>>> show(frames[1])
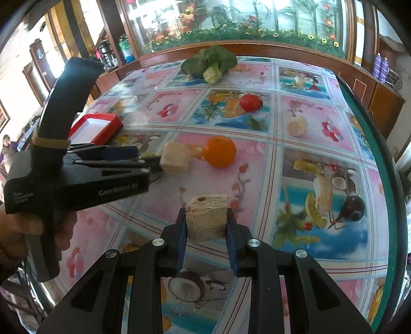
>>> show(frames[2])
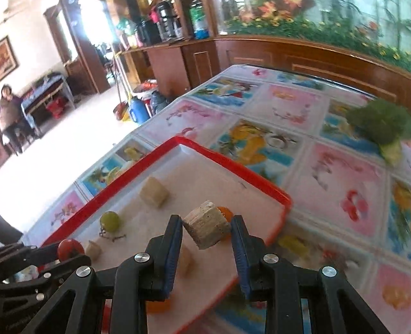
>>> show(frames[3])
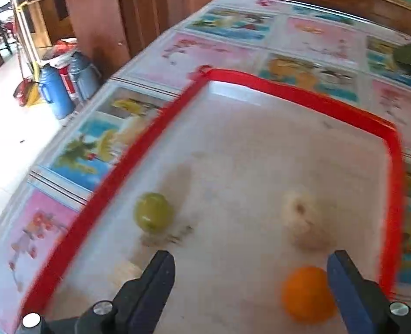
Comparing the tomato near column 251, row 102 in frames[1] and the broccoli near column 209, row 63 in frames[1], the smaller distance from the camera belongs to the tomato.
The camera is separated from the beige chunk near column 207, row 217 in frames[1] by 10 cm.
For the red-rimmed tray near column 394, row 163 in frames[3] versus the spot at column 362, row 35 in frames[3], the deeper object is the spot at column 362, row 35 in frames[3].
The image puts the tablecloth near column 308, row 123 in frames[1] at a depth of 20 cm.
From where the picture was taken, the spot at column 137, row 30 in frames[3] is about 126 cm away.
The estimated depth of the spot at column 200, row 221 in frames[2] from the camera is 11 cm.
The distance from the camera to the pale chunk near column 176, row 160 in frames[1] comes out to 16 cm.
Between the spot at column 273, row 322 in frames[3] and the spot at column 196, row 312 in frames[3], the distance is 5 cm.
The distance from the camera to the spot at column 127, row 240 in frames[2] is 22 cm.
